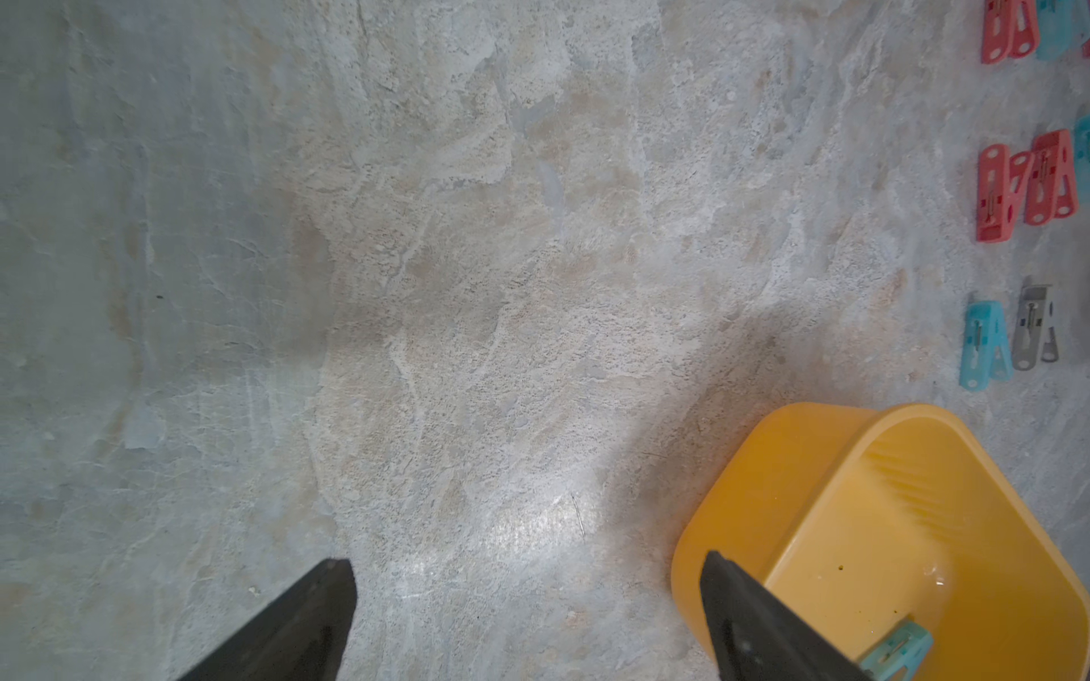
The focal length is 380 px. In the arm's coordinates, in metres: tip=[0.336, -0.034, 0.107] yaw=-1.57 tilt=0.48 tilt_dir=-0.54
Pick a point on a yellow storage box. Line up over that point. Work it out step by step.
Yellow storage box: pixel (864, 509)
Going straight down, the gripper lands at: (481, 454)
Offset right in the picture ≈ 0.246 m
Offset up in the picture ≈ -0.052 m
Picture right, in the arm's axes = (cos(yaw), sin(yaw)) = (cos(-1.57), sin(-1.57)) = (0.001, -1.000)
Picture up, in the arm's axes = (-sin(yaw), cos(yaw)) = (1.000, 0.001)
Move = offset right * picture right + offset up * picture up = 0.246 * (0.001, -1.000) + (-0.052) * (1.000, 0.001) = (-0.052, -0.246) m
Goal = tip + move = (0.336, -0.034) + (-0.052, -0.246) = (0.284, -0.280) m
Distance to move = sqrt((-0.052)^2 + (-0.246)^2) = 0.251 m
Lined up before the move (within 0.02 m)? 0.251 >= 0.02, so no
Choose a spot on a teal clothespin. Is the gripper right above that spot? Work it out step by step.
Teal clothespin: pixel (898, 654)
Going straight down, the gripper lands at: (481, 454)
Offset right in the picture ≈ 0.271 m
Offset up in the picture ≈ -0.143 m
Picture right, in the arm's axes = (cos(yaw), sin(yaw)) = (cos(-1.57), sin(-1.57)) = (0.001, -1.000)
Picture up, in the arm's axes = (-sin(yaw), cos(yaw)) = (1.000, 0.001)
Move = offset right * picture right + offset up * picture up = 0.271 * (0.001, -1.000) + (-0.143) * (1.000, 0.001) = (-0.143, -0.271) m
Goal = tip + move = (0.336, -0.034) + (-0.143, -0.271) = (0.193, -0.305) m
Distance to move = sqrt((-0.143)^2 + (-0.271)^2) = 0.306 m
Lined up (within 0.02 m)? 0.306 >= 0.02, so no
